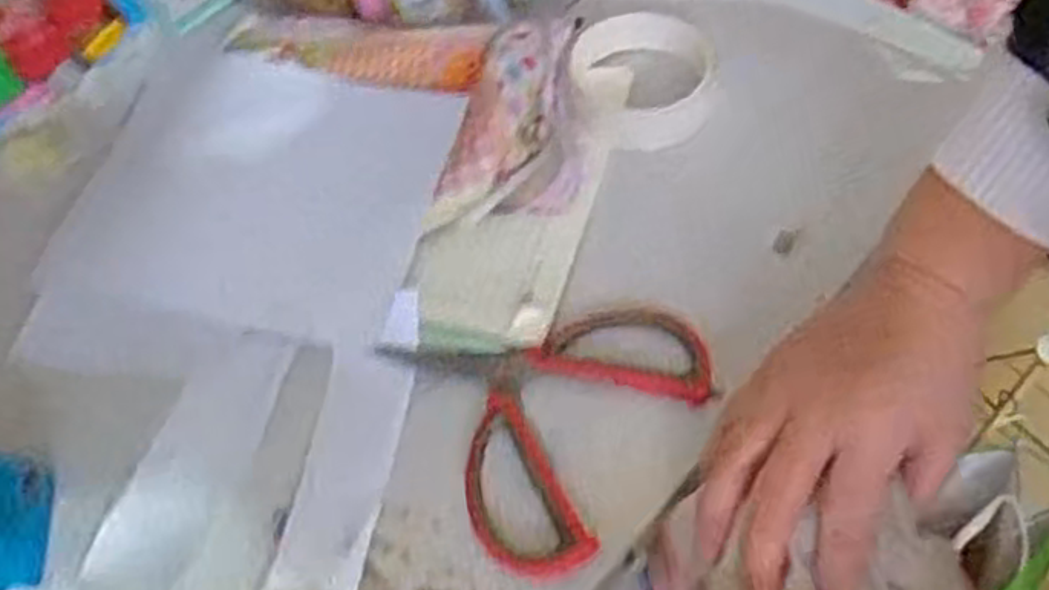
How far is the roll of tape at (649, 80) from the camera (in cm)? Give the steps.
Opposite edges: (570, 80), (714, 80)
True size ≈ 8.3 cm
Size in pixels = 714 - 570 = 144 px
Focal length ≈ 1010 px
Depth = focal length × true size / size in pixels = 1010 × 8.3 / 144 = 58.2 cm
